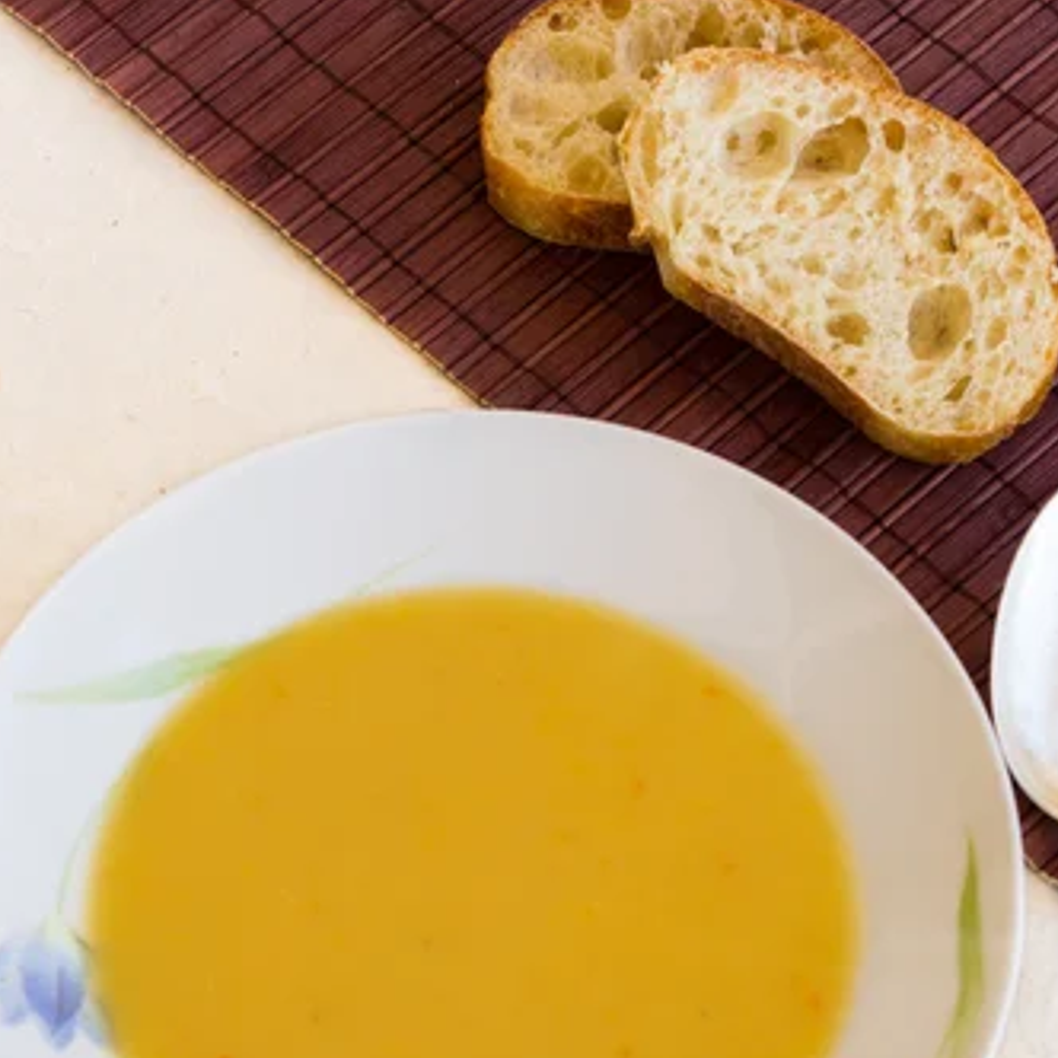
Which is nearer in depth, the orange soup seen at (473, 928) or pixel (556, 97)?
orange soup seen at (473, 928)
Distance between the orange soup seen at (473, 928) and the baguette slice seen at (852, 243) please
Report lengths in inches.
7.0
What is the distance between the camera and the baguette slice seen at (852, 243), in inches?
27.5
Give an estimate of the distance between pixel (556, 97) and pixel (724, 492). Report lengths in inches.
4.6
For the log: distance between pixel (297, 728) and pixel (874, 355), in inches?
5.8
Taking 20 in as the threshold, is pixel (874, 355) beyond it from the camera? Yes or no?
Yes.
